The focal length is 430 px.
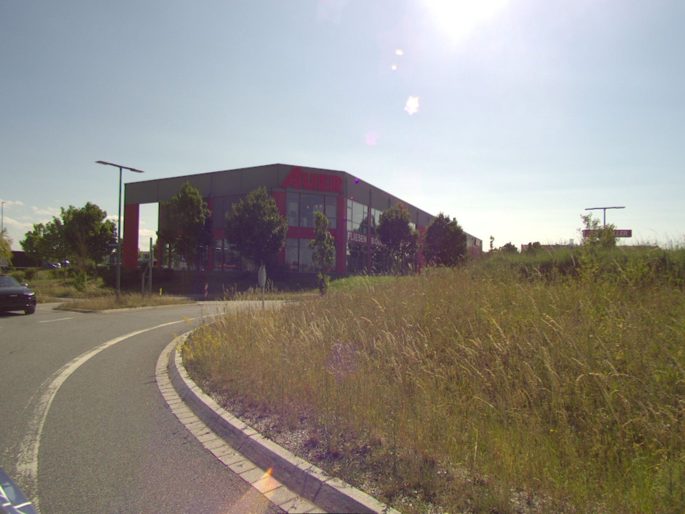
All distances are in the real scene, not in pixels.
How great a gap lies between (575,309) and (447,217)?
55.3m

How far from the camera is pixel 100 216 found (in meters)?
42.9

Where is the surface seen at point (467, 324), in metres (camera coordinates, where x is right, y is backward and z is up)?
(1.95, -6.80, -1.03)

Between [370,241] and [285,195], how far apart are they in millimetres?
13909

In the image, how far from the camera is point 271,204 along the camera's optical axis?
120 feet

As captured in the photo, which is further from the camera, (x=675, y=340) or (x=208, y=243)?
(x=208, y=243)

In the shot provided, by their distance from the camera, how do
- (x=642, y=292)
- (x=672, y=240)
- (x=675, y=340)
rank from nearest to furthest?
(x=675, y=340)
(x=642, y=292)
(x=672, y=240)

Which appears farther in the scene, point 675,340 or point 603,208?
point 603,208

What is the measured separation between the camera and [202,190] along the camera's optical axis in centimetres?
4677

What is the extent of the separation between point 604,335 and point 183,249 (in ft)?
118

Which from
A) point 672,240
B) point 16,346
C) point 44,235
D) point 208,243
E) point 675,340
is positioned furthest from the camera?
point 44,235

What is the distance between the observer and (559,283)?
756cm

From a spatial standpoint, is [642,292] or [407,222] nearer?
[642,292]

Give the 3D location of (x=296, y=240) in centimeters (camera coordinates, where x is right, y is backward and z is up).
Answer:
(-469, -4296, 162)

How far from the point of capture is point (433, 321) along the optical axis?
6436mm

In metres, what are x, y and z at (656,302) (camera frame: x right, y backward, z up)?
(4.26, -5.97, -0.60)

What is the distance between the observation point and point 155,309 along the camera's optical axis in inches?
797

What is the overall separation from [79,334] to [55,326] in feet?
9.18

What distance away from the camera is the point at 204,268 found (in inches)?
1856

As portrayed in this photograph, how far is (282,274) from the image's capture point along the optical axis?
3882 centimetres

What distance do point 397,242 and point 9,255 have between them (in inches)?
1942

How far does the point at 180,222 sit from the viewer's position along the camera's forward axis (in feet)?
122

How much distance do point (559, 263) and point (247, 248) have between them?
27560mm
